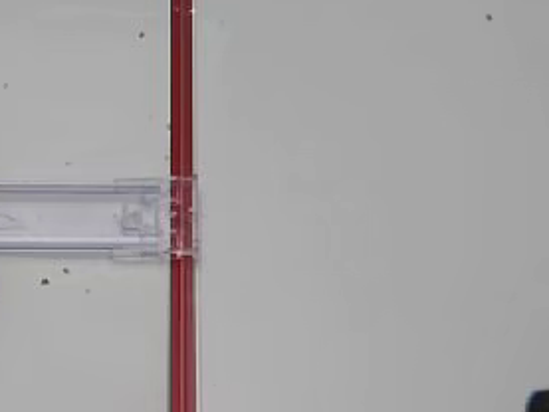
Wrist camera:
Q1. Depth reading at the spot at pixel (524, 185), in cm?
A1. about 39.7 centimeters

Q2. camera to the spot at pixel (70, 254) distance pls
Give it in cm.
A2. about 37.6 centimeters

Q3. What's the camera depth reading for the spot at pixel (437, 232), in cm?
A3. about 38.5 centimeters

Q4. what is distance of the spot at pixel (458, 86) to the camera
Give it in cm.
A4. about 42.2 centimeters

Q5. Work out how far the spot at pixel (437, 232) is from the spot at pixel (524, 185). Give it in cm.
A5. about 4.2 centimeters

